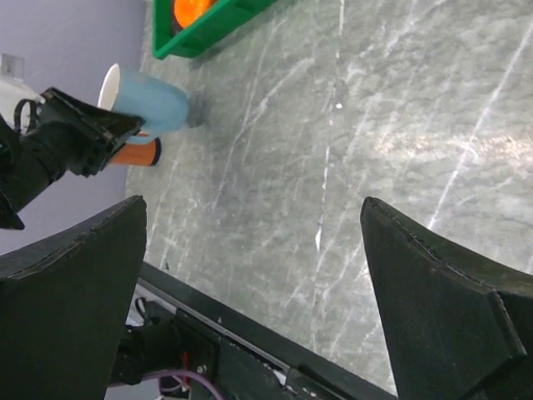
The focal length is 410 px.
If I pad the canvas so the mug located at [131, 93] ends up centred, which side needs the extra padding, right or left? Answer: Left
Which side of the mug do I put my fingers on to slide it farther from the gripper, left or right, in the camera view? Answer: Right
